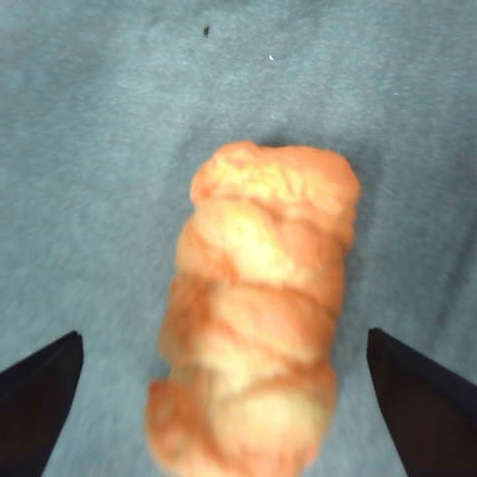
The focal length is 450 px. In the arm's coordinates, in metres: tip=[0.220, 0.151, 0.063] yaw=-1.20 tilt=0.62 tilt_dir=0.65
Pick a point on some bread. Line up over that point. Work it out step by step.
Bread: at (255, 307)
Going straight down, the gripper lands at: (233, 344)
Gap right in the picture ≈ 0.007 m
Gap up in the picture ≈ 0.010 m
Picture right, in the arm's axes = (cos(yaw), sin(yaw)) = (cos(-1.20), sin(-1.20)) = (0.362, -0.932)
Picture up, in the arm's axes = (-sin(yaw), cos(yaw)) = (0.932, 0.362)
Move = gap right * picture right + gap up * picture up = 0.007 * (0.362, -0.932) + 0.010 * (0.932, 0.362) = (0.012, -0.003) m
New position = tip + move = (0.220, 0.151) + (0.012, -0.003) = (0.232, 0.148) m
Distance to move = sqrt(0.012^2 + (-0.003)^2) = 0.012 m
Lined up before moving (within 0.02 m)? 0.012 < 0.02, so yes
